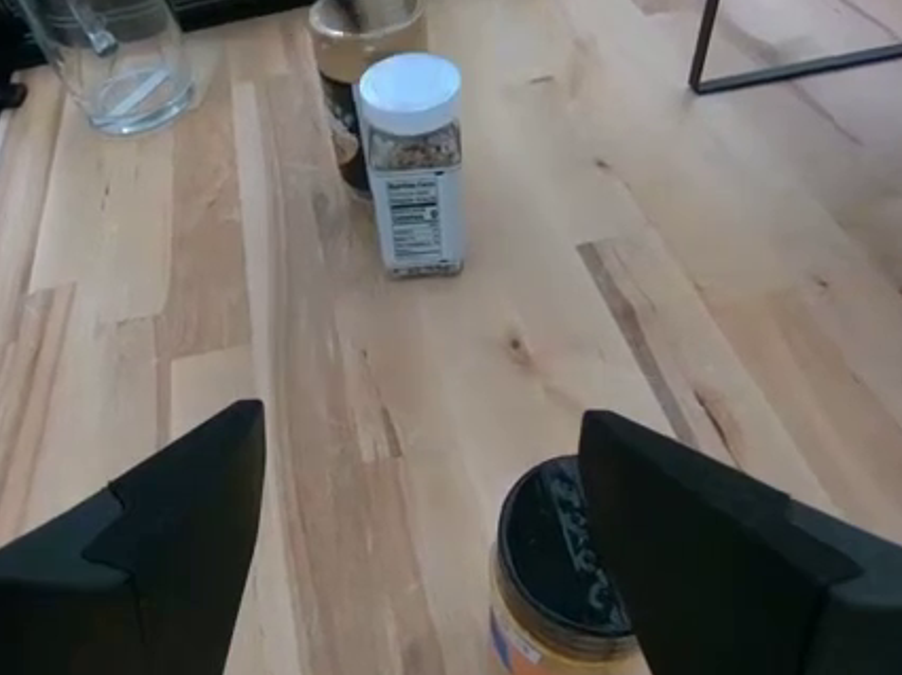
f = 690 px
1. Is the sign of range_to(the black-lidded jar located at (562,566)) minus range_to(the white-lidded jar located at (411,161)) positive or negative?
negative
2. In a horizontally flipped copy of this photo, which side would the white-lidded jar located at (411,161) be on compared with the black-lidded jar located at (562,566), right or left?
right
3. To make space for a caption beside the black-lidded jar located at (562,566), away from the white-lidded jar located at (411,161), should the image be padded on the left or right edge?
right
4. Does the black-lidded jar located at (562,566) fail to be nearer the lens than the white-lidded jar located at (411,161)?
no
